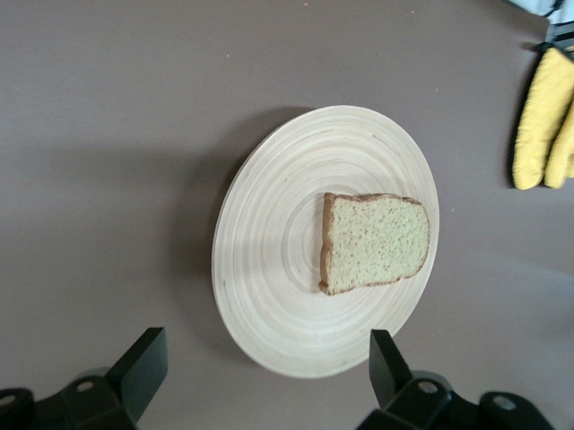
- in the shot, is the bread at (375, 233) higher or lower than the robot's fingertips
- The bread at (375, 233) is higher in the shot.
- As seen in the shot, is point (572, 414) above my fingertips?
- No.
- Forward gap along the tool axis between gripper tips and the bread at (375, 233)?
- Roughly 25.1 centimetres ahead of the tips.
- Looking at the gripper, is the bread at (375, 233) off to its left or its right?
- Going by the photo, right.
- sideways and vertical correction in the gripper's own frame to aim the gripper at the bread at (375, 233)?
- You'd move 11.1 centimetres right and 2.3 centimetres up.
